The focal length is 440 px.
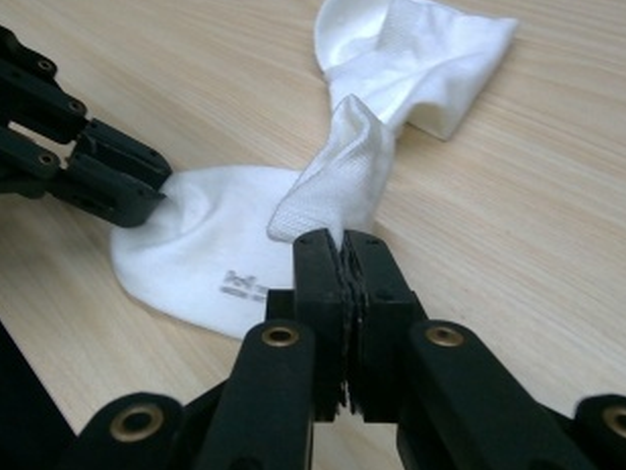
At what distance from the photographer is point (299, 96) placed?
234 millimetres

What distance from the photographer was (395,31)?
0.221m

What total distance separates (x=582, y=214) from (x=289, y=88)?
5.98 inches

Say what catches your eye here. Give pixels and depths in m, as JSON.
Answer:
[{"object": "crumpled cuff", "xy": [419, 55], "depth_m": 0.217}]

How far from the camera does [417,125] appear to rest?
8.17 inches

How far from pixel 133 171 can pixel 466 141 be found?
0.490 ft

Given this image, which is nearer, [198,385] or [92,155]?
[198,385]

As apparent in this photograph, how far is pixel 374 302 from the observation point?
73 millimetres

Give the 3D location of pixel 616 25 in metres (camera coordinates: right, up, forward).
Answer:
(0.154, 0.106, 0.230)

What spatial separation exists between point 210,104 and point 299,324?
0.198m

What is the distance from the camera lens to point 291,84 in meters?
0.241

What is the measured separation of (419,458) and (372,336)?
0.063 ft

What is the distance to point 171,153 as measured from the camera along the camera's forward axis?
22.5 cm

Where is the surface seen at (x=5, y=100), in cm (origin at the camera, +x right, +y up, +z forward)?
(-12.2, 5.3, 16.9)

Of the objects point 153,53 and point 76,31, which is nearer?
point 153,53

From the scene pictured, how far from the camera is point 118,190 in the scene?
0.559 feet

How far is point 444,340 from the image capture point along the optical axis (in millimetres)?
69

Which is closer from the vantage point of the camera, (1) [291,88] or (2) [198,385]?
(2) [198,385]
